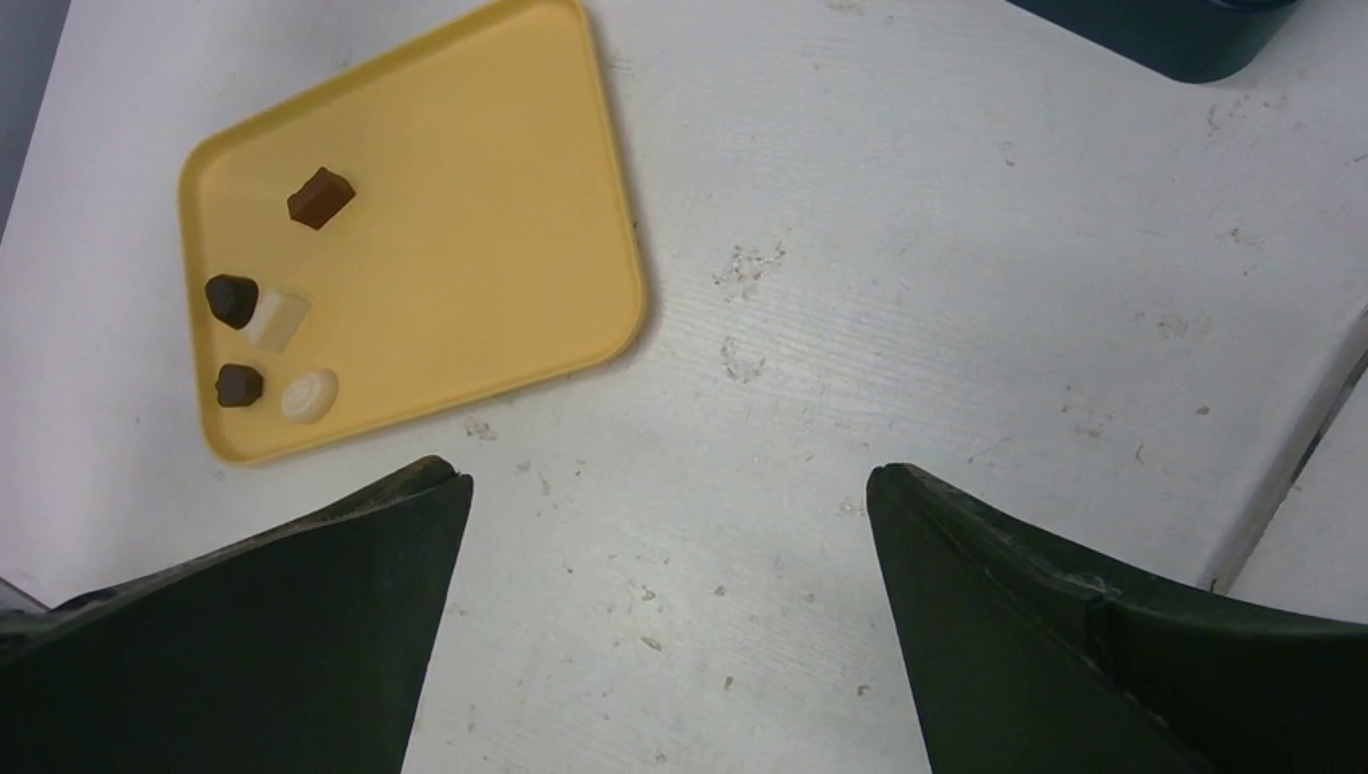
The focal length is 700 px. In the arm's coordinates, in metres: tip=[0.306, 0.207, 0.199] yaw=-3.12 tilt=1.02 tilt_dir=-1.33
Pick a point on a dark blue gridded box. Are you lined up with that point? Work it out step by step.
Dark blue gridded box: pixel (1194, 39)
Where the gripper would land if it went straight down: (805, 466)
Error right in the picture ≈ 0.159 m
Error up in the picture ≈ 0.166 m
Picture right, in the arm's axes = (cos(yaw), sin(yaw)) = (cos(-3.12), sin(-3.12)) = (-1.000, -0.022)
Picture up, in the arm's axes = (-sin(yaw), cos(yaw)) = (0.022, -1.000)
Move = error right · picture right + error up · picture up = 0.159 · (-1.000, -0.022) + 0.166 · (0.022, -1.000) = (-0.155, -0.169) m
Goal = tip + move = (0.306, 0.207) + (-0.155, -0.169) = (0.151, 0.038) m
Length of the move = √((-0.155)² + (-0.169)²) = 0.229 m
Lined up (within 0.02 m)? 0.229 ≥ 0.02, so no
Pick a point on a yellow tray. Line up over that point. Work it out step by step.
Yellow tray: pixel (468, 274)
Where the gripper would land if it went straight down: (805, 466)
Error right in the picture ≈ -0.188 m
Error up in the picture ≈ 0.108 m
Picture right, in the arm's axes = (cos(yaw), sin(yaw)) = (cos(-3.12), sin(-3.12)) = (-1.000, -0.022)
Picture up, in the arm's axes = (-sin(yaw), cos(yaw)) = (0.022, -1.000)
Move = error right · picture right + error up · picture up = -0.188 · (-1.000, -0.022) + 0.108 · (0.022, -1.000) = (0.190, -0.104) m
Goal = tip + move = (0.306, 0.207) + (0.190, -0.104) = (0.496, 0.103) m
Length of the move = √(0.190² + (-0.104)²) = 0.217 m
Lined up already (within 0.02 m)? 0.217 ≥ 0.02, so no
